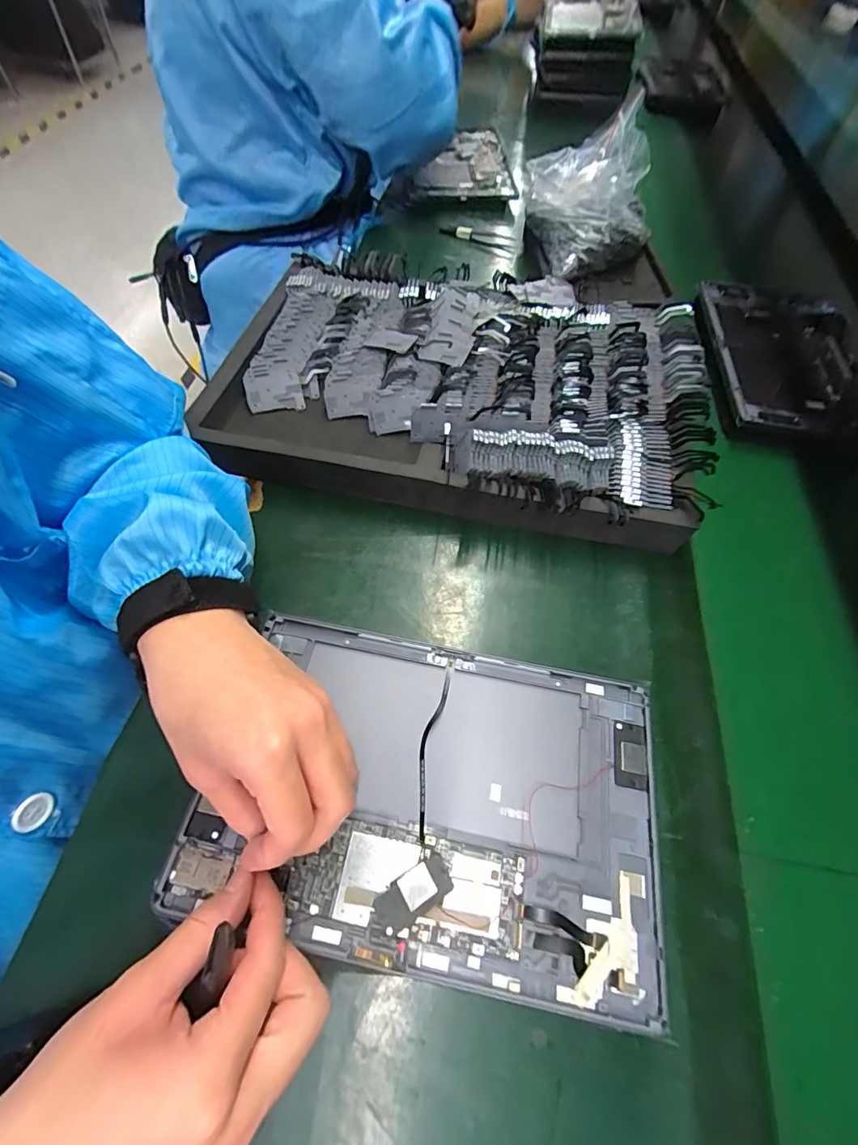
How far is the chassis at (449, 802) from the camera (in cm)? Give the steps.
Endpoints: (155, 884), (667, 1010)
Actual size ≈ 30.5 cm
Size in the image = √((667 − 155)² + (1010 − 884)²) = 527 px
Focal length ≈ 450 px
Distance from the camera = focal length × actual size ÷ size in the image = 450 × 30.5 ÷ 527 = 26.0 cm
